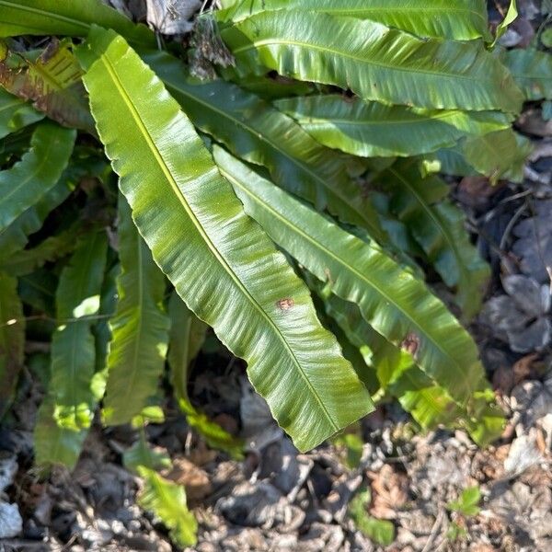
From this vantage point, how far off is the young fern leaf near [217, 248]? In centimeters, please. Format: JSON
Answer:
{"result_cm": 54.1}
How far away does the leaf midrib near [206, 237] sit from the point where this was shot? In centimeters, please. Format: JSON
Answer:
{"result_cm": 54.2}
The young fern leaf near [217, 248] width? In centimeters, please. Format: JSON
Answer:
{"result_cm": 5.8}
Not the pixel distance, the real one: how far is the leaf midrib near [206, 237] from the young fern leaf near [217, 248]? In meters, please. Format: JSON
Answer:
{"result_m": 0.009}
